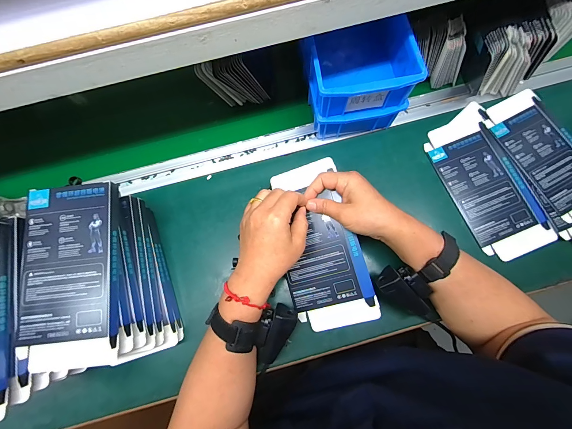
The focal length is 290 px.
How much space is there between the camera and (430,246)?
34.8 cm

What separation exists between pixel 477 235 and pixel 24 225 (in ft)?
1.915

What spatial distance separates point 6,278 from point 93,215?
4.17 inches

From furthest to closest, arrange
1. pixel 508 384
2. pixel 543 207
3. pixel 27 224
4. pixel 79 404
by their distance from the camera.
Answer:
pixel 543 207
pixel 79 404
pixel 27 224
pixel 508 384

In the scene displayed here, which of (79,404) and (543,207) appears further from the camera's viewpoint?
(543,207)

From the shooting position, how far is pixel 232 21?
0.269 meters

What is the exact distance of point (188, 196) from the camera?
0.449 meters

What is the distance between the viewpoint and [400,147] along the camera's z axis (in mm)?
465

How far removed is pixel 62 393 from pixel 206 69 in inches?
19.12

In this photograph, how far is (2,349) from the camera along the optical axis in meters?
0.286

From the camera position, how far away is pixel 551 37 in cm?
38.8

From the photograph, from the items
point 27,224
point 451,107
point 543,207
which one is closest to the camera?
point 27,224

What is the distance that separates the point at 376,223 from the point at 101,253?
30.8cm

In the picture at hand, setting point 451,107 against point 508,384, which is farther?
point 451,107

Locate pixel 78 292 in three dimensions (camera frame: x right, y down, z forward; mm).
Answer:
(-216, 81, 299)

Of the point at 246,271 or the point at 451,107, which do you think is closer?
the point at 246,271

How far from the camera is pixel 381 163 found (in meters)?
0.461

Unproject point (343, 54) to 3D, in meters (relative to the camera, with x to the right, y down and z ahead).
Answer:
(0.087, -0.243, 0.438)

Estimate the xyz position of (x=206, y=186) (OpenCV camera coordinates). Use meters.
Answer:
(-0.125, -0.045, 0.453)

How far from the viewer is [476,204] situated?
435mm

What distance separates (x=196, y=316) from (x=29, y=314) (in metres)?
0.183

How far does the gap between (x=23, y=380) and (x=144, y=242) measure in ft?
0.586

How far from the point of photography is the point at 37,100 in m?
0.294
